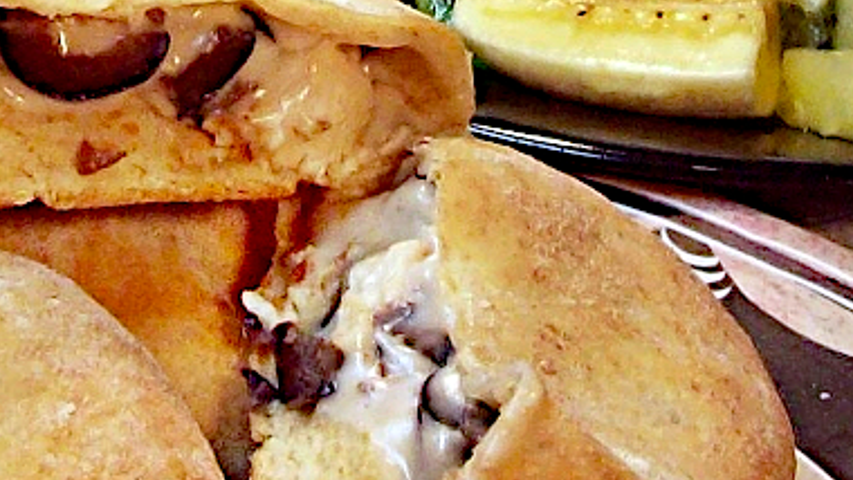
Operator: the banana slice seen at (634, 23) further from lens than the surface at (398, 200)
Answer yes or no.
Robot: yes
Operator: What's the distance from my viewpoint to the surface at (438, 411)? Use inches.
Robot: 10.9 inches
Operator: Let me know the depth of the surface at (283, 59). Use inches.
Robot: 11.8 inches
Operator: How far does the surface at (23, 409) lie from the point of view of this shot? Use inches.
Robot: 10.6 inches
Operator: How far is the surface at (438, 411) to the banana slice seen at (634, 23)? Use inches.
Robot: 7.1 inches
Operator: Give me the direct distance from the surface at (398, 200) to the surface at (23, 409). Use inches.
Robot: 2.1 inches
